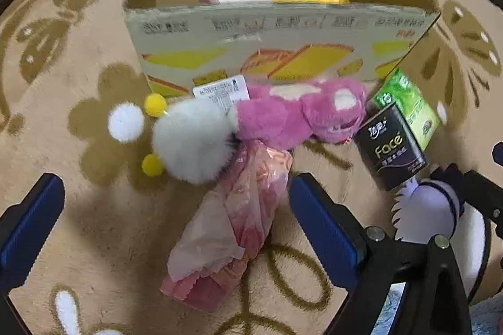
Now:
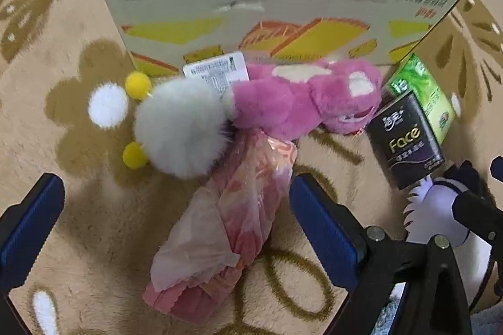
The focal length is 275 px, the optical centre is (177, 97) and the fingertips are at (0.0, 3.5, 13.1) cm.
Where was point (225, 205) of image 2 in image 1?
[231, 205]
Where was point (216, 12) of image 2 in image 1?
[221, 43]
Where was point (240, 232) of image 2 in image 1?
[244, 229]
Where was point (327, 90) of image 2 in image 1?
[316, 106]
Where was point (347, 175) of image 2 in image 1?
[338, 179]
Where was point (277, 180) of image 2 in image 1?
[275, 184]
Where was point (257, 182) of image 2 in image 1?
[258, 185]
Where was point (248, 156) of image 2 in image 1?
[250, 164]
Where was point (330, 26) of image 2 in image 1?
[319, 50]
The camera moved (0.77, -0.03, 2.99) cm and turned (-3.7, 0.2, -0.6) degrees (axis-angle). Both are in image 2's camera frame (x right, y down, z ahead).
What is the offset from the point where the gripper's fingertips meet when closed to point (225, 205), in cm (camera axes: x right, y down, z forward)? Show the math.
In image 1: (231, 205)
Lens distortion: too large to triangulate
Estimated depth ≈ 14.9 cm
Right of the camera ≈ 2.8 cm
Down from the camera ≈ 6.3 cm
Offset = (right, down, depth) - fingertips = (2.8, 6.3, 14.9) - (0.0, 3.5, 13.1) = (2.8, 2.8, 1.8) cm
If I closed now, would that point be between the fingertips? no
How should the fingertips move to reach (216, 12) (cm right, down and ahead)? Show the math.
In image 1: (221, 43)
Lens distortion: too large to triangulate
Estimated depth ≈ 14.1 cm
Right of the camera ≈ 2.1 cm
Down from the camera ≈ -4.5 cm
Offset = (right, down, depth) - fingertips = (2.1, -4.5, 14.1) - (0.0, 3.5, 13.1) = (2.1, -8.0, 1.0) cm
If I closed now, would that point be between the fingertips? no
